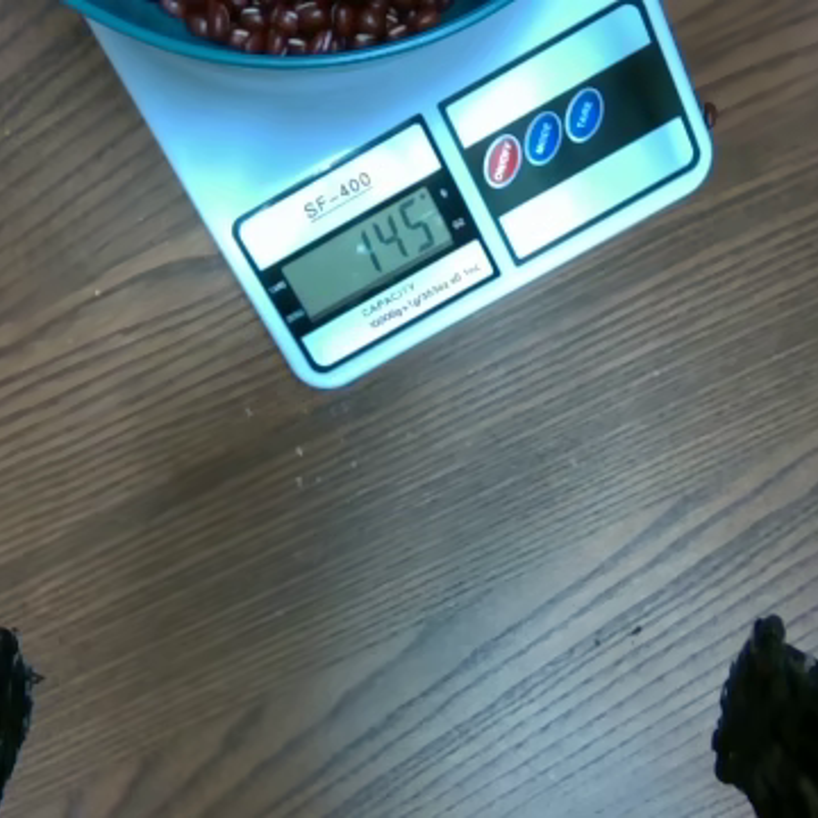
to point at the scale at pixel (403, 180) how must the gripper move in left right and up down
Answer: Right 4 mm, up 36 mm.
How much further along its pointing direction must the tool tip go to reach the level of the scale?
Answer: 167 mm.
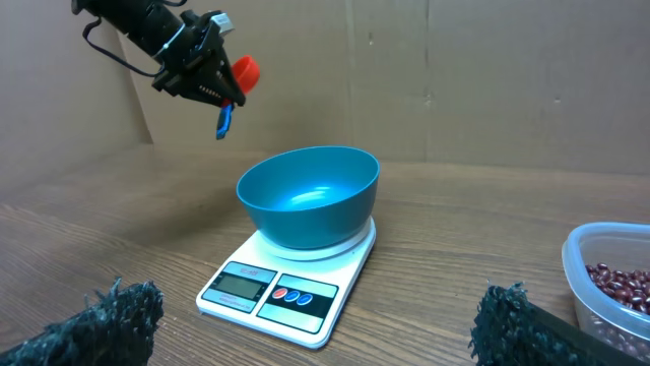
How much further along its pointing direction must the tool tip go to reach the level of the white scale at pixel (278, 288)?
Answer: 193 mm.
